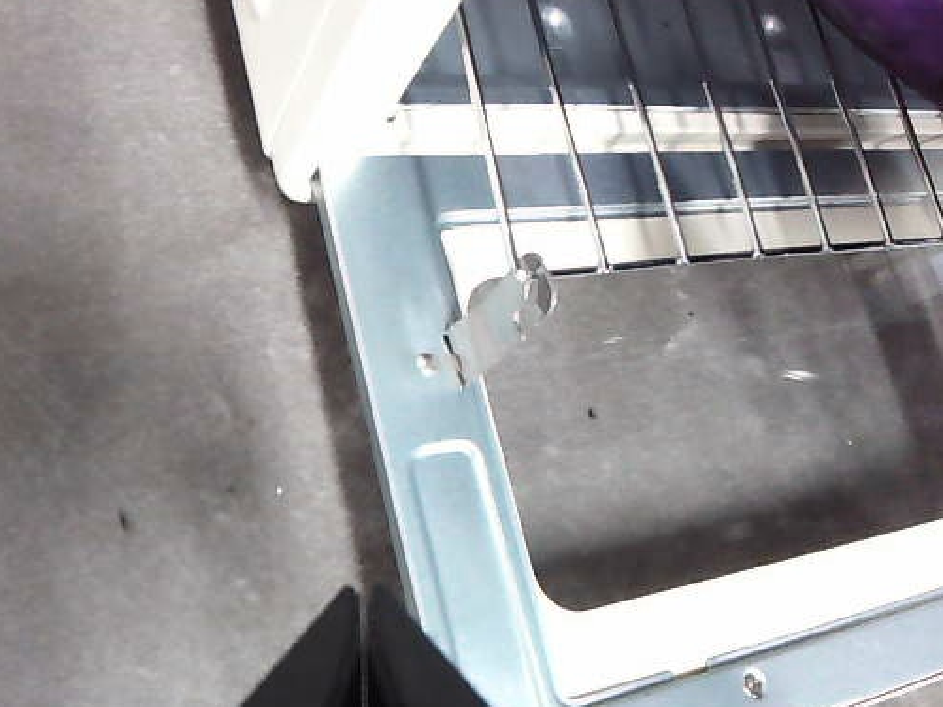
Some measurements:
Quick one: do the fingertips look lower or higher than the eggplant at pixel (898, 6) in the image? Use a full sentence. The fingertips are lower in the image.
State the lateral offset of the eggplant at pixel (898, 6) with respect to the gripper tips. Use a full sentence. The lateral move that lines the hand up with the eggplant at pixel (898, 6) is 15.8 cm to the right.
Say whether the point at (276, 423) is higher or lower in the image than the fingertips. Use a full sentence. In the image, the point at (276, 423) appears higher than the fingertips.
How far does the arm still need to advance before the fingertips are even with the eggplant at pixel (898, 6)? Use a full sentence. The forward distance from the fingertips along the approach axis to the eggplant at pixel (898, 6) is 17.5 cm.
